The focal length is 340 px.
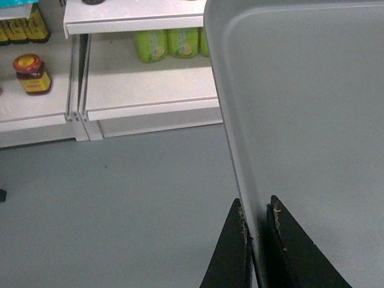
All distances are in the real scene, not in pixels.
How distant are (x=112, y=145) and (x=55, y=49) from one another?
38.0 centimetres

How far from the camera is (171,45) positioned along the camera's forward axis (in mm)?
1107

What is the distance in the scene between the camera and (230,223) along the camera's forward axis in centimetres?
8.3

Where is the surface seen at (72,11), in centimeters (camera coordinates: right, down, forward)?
(-30.1, -33.5, 87.1)

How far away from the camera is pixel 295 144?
115mm

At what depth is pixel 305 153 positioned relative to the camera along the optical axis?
4.44 inches

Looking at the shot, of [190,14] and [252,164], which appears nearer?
[252,164]

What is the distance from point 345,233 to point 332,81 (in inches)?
2.48

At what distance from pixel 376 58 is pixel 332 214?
78 mm

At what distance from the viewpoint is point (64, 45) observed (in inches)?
46.99

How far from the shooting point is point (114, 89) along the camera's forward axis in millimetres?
1067

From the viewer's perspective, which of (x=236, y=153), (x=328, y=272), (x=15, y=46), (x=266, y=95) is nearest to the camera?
(x=328, y=272)

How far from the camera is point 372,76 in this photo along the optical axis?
5.22 inches

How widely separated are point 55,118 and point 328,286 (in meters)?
1.05

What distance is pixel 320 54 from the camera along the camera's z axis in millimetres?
138

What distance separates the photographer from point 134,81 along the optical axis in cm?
108.6

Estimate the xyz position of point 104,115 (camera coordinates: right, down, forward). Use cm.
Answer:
(-25.6, -8.5, 102.5)

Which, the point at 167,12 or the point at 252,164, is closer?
the point at 252,164

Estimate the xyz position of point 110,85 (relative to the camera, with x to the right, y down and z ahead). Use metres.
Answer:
(-0.252, -0.184, 1.077)

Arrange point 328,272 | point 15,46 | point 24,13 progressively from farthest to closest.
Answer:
1. point 15,46
2. point 24,13
3. point 328,272

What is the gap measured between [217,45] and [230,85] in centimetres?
2.0

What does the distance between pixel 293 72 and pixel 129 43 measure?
3.742 feet

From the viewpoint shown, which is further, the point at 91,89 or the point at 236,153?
the point at 91,89
